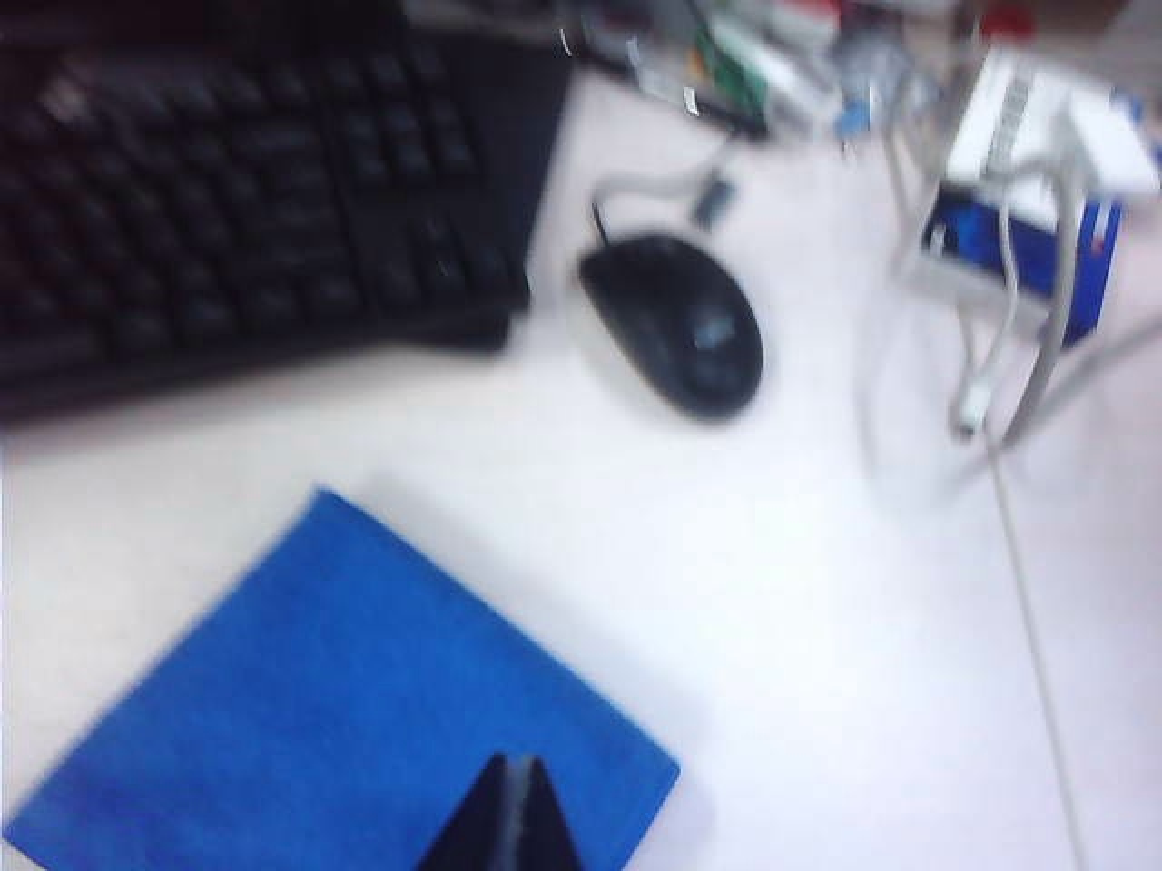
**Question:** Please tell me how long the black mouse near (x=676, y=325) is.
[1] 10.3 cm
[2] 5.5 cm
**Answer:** [1] 10.3 cm

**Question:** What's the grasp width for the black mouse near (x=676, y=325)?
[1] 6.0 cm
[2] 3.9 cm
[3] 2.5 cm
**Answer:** [1] 6.0 cm

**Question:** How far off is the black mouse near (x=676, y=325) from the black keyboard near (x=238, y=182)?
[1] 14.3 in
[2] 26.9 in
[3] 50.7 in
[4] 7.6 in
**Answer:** [4] 7.6 in

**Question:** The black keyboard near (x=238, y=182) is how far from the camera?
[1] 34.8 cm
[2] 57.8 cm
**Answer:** [1] 34.8 cm

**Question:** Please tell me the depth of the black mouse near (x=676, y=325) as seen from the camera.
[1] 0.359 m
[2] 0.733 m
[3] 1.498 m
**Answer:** [1] 0.359 m

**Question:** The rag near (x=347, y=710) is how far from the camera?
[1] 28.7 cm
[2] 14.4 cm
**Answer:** [1] 28.7 cm

